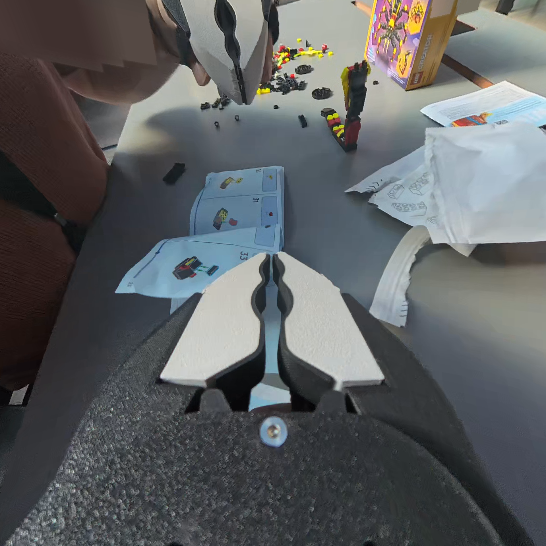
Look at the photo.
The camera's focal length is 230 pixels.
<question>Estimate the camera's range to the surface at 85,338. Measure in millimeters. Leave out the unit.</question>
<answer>226</answer>
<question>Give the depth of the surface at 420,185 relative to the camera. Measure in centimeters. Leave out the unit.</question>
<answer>22.4</answer>
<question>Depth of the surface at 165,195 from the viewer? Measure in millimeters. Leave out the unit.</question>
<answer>321</answer>
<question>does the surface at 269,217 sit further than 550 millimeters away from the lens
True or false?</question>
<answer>False.</answer>
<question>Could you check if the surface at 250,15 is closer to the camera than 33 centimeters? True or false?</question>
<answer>True.</answer>
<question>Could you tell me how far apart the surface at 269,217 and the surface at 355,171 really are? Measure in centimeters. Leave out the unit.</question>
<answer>12.7</answer>
